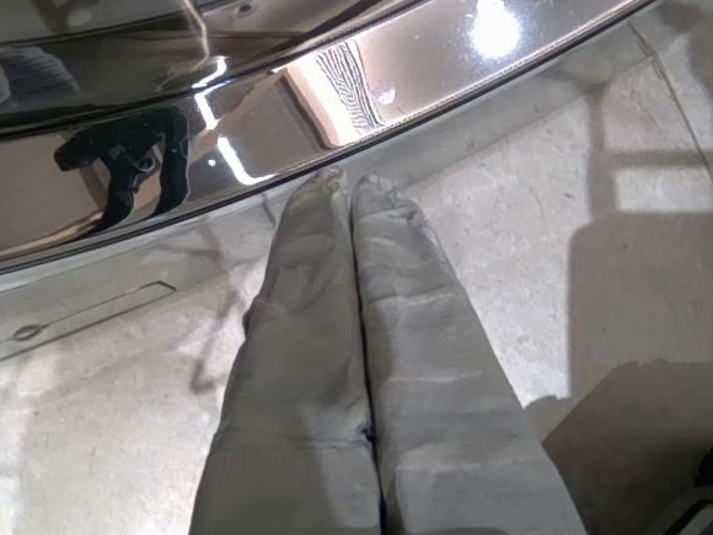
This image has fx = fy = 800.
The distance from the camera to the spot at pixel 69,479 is 23.5 in.
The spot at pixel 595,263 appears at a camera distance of 25.9 in.
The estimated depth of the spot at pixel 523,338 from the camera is 25.5 in.
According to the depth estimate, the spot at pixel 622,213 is 26.2 in from the camera.
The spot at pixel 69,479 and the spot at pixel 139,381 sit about 3.6 in from each other.
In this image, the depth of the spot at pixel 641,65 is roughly 26.7 in.
